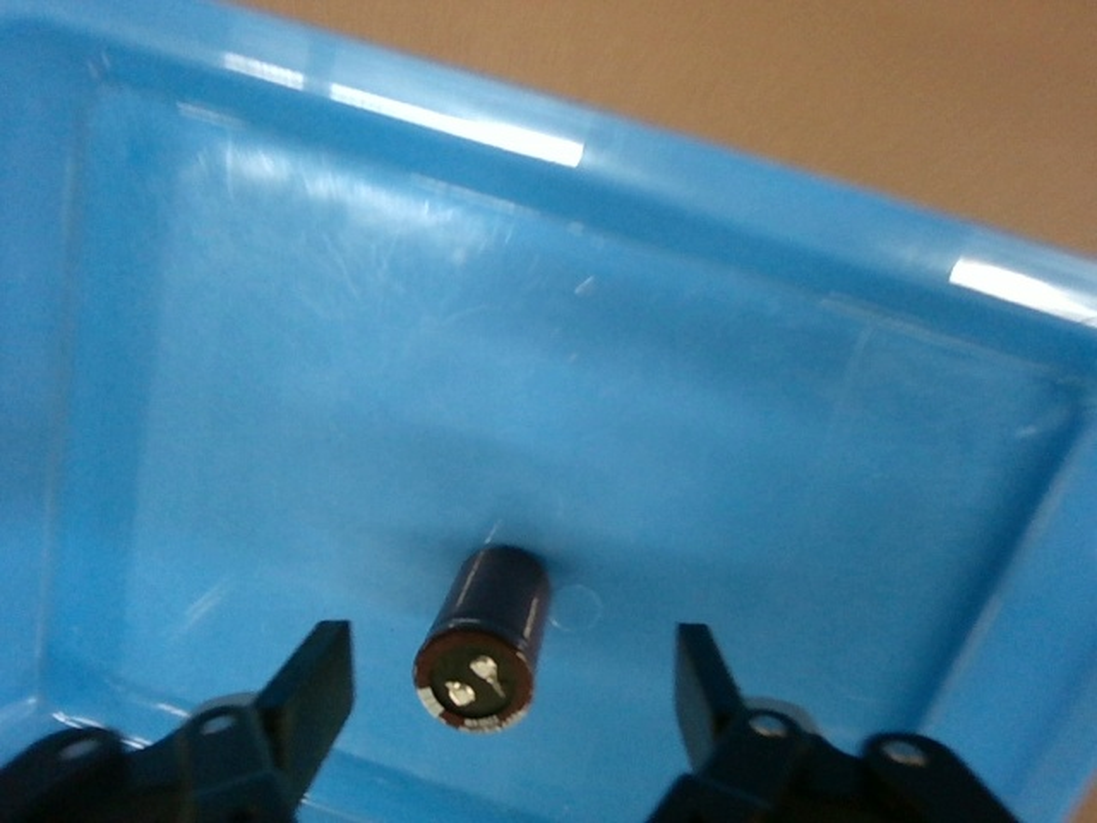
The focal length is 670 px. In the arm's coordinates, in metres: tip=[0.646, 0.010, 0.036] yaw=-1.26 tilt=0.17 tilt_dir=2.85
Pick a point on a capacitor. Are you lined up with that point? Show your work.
Capacitor: pixel (477, 652)
Going straight down, the gripper lands at: (512, 670)
Offset right in the image ≈ -0.007 m
Offset up in the image ≈ 0.008 m
Image right, in the arm's axes = (cos(yaw), sin(yaw)) = (cos(-1.26), sin(-1.26)) = (0.306, -0.952)
Image up, in the arm's axes = (-sin(yaw), cos(yaw)) = (0.952, 0.306)
Move = offset right × image right + offset up × image up = -0.007 × (0.306, -0.952) + 0.008 × (0.952, 0.306) = (0.005, 0.009) m
New position = tip + move = (0.646, 0.010) + (0.005, 0.009) = (0.651, 0.019) m
Distance to move = √(0.005² + 0.009²) = 0.010 m
Lined up (within 0.02 m)? 0.010 < 0.02, so yes
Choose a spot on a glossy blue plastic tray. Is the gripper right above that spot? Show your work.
Glossy blue plastic tray: pixel (355, 312)
Going straight down, the gripper lands at: (512, 670)
Offset right in the image ≈ -0.047 m
Offset up in the image ≈ 0.086 m
Image right, in the arm's axes = (cos(yaw), sin(yaw)) = (cos(-1.26), sin(-1.26)) = (0.306, -0.952)
Image up, in the arm's axes = (-sin(yaw), cos(yaw)) = (0.952, 0.306)
Move = offset right × image right + offset up × image up = -0.047 × (0.306, -0.952) + 0.086 × (0.952, 0.306) = (0.067, 0.071) m
New position = tip + move = (0.646, 0.010) + (0.067, 0.071) = (0.713, 0.081) m
Distance to move = √(0.067² + 0.071²) = 0.098 m
Lined up (within 0.02 m)? 0.098 ≥ 0.02, so no
